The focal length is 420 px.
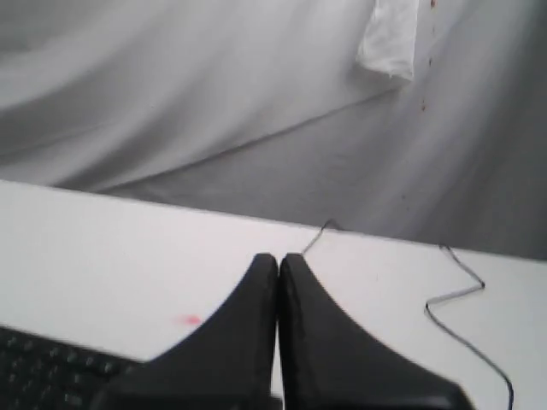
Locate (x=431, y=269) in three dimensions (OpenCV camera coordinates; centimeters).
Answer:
(22.8, 11.7, 61.0)

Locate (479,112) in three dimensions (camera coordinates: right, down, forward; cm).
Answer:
(55.8, -20.6, 115.0)

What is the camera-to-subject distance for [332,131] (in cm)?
123.2

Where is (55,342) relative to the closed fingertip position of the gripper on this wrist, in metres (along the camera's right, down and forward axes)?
(-0.198, 0.106, 0.264)

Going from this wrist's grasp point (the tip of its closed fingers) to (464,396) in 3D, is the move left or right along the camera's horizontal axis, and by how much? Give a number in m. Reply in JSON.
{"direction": "right", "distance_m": 0.022}

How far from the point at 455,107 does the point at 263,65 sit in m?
0.539

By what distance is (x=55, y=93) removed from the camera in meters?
1.291

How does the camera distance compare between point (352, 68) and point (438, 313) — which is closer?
point (438, 313)

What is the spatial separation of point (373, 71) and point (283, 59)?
9.88 inches

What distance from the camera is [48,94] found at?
129.3cm

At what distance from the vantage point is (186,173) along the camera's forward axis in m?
1.345

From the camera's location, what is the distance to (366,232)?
4.274 ft

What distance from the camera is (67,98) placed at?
1299 mm

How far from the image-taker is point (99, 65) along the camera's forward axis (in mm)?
1244

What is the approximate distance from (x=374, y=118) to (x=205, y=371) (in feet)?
3.956

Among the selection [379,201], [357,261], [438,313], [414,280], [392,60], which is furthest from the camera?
[379,201]

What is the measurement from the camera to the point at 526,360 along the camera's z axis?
1.451ft

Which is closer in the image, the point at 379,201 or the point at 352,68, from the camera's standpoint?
the point at 352,68

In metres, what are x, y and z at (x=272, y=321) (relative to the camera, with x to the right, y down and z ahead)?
(0.000, 0.027, 0.086)

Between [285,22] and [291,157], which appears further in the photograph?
[291,157]

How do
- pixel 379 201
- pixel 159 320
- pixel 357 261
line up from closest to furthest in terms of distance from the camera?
pixel 159 320, pixel 357 261, pixel 379 201

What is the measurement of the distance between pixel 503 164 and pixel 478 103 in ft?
0.605

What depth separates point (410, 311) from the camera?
1.679ft

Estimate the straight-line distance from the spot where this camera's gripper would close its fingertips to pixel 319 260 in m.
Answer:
0.508

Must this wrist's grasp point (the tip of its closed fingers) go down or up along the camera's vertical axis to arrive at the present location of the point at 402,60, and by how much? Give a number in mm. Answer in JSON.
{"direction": "up", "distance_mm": 366}

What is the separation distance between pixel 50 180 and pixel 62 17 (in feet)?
1.687

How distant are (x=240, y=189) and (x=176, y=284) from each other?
800 mm
